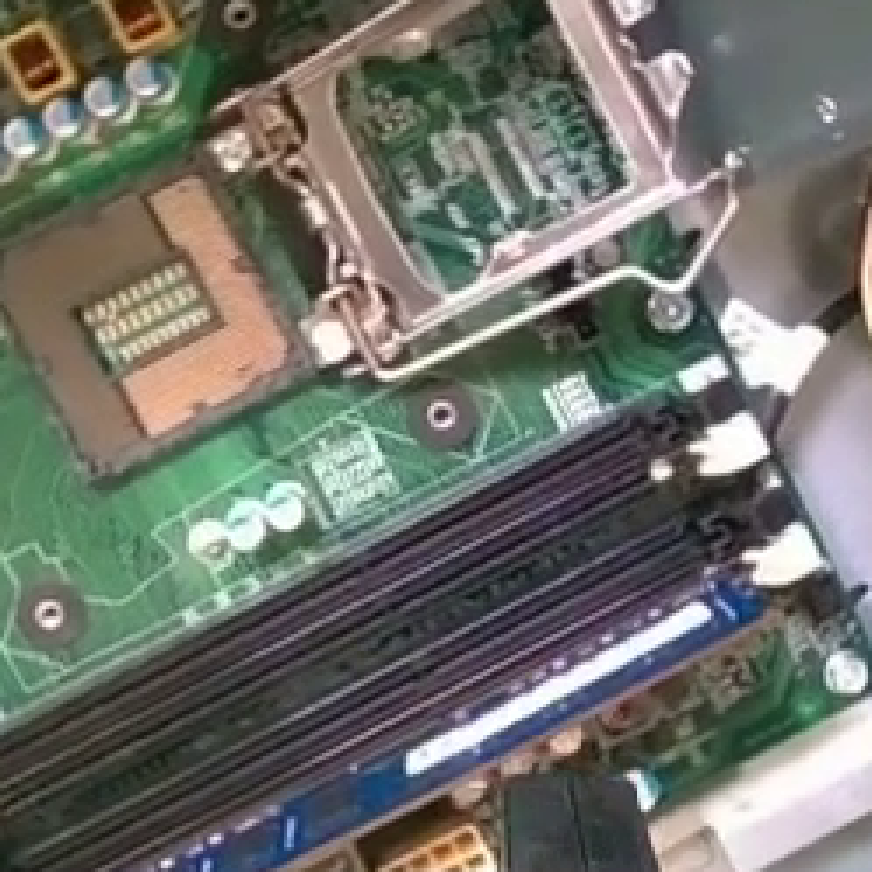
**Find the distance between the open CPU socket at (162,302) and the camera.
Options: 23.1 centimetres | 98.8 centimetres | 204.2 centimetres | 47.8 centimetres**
23.1 centimetres

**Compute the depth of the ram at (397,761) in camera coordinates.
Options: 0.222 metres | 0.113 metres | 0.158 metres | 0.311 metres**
0.222 metres

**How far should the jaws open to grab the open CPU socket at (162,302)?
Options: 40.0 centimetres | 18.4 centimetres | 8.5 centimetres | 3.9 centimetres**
3.9 centimetres

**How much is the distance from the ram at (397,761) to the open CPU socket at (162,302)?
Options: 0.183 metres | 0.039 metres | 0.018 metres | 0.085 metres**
0.085 metres

